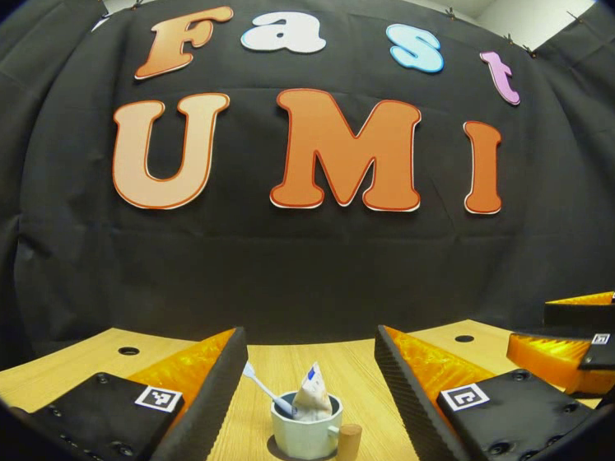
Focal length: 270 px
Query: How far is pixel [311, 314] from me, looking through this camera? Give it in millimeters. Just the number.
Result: 618
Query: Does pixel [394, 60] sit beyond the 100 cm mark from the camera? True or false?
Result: false
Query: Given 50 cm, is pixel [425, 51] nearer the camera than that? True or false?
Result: false
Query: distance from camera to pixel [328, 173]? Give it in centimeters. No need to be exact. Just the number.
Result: 58
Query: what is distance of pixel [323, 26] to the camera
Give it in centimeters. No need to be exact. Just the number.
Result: 57
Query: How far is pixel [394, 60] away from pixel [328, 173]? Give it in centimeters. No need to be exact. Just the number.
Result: 48
